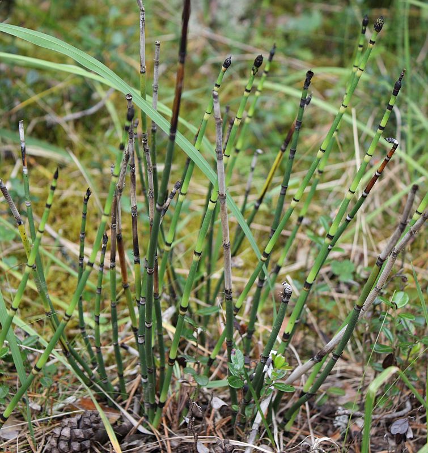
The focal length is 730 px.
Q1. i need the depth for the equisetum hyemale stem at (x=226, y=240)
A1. 65.4 cm

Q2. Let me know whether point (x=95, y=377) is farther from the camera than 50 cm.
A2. Yes

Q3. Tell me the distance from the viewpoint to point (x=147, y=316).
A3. 70.1 cm

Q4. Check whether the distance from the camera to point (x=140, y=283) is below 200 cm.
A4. Yes

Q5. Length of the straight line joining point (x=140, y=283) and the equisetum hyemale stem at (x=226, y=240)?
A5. 11.9 cm

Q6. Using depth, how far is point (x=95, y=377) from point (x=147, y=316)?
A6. 15.6 cm

